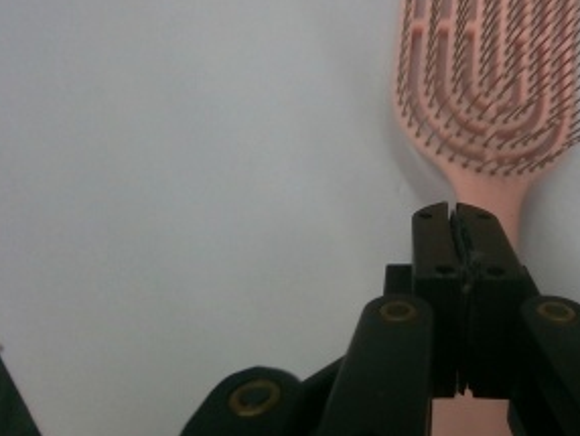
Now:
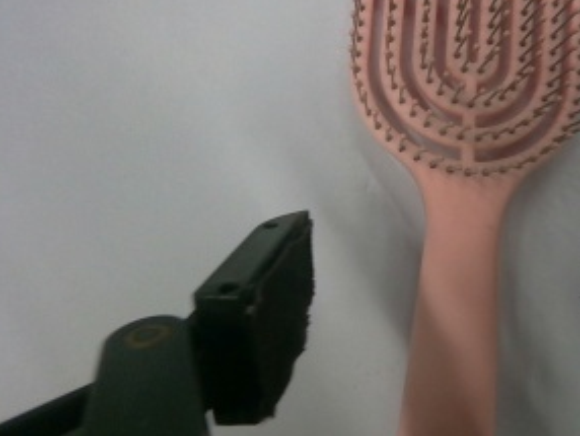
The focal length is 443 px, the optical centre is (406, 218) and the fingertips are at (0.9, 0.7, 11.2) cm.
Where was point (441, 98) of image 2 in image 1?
[469, 116]
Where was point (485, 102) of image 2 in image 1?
[503, 120]
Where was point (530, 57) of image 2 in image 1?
[536, 90]
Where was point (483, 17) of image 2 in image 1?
[500, 58]
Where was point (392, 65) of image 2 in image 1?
[429, 90]
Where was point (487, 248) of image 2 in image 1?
[512, 232]
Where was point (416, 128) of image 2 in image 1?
[450, 137]
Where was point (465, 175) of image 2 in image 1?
[490, 174]
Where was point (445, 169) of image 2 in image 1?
[474, 169]
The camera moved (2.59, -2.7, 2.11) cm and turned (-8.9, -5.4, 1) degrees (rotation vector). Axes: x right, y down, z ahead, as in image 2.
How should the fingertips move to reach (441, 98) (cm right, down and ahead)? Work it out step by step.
Same point in image 1: (469, 116)
Lens distortion: small
With the camera's turn undone = (469, 116) rotated by (8.9, 5.4, -1) degrees = (514, 36)
Parallax in x = 514 - 441 = 73 px
Pixels from centre = 514 - 406 = 108 px
Depth = (focal length * move right - pixels from centre * move ahead) / parallax = (443 * 2.59 - 108 * 2.11) / 73 = (1147.37 - 227.88) / 73 = 919.49 / 73 = 12.6 cm
Right of the camera = (x - centre x) * depth / focal length = (441 - 406) * 12.6 / 443 = 1.0 cm
Down from the camera = (y - centre y) * depth / focal length = (98 - 218) * 12.6 / 443 = -3.4 cm
Offset = (right, down, depth) - fingertips = (1.0, -3.4, 12.6) - (0.9, 0.7, 11.2) = (0.1, -4.1, 1.4) cm
Would the fingertips close on that exact spot? no
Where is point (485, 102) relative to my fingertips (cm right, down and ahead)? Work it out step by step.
Same point in image 1: (503, 120)
Lens distortion: small
With the camera's turn undone = (503, 120) rotated by (8.9, 5.4, -1) degrees = (551, 39)
Parallax in x = 551 - 485 = 66 px
Pixels from centre = 551 - 406 = 145 px
Depth = (focal length * move right - pixels from centre * move ahead) / parallax = (443 * 2.59 - 145 * 2.11) / 66 = (1147.37 - 305.95) / 66 = 841.42 / 66 = 12.7 cm
Right of the camera = (x - centre x) * depth / focal length = (485 - 406) * 12.7 / 443 = 2.3 cm
Down from the camera = (y - centre y) * depth / focal length = (102 - 218) * 12.7 / 443 = -3.3 cm
Offset = (right, down, depth) - fingertips = (2.3, -3.3, 12.7) - (0.9, 0.7, 11.2) = (1.4, -4.0, 1.5) cm
Would the fingertips close on that exact spot? no
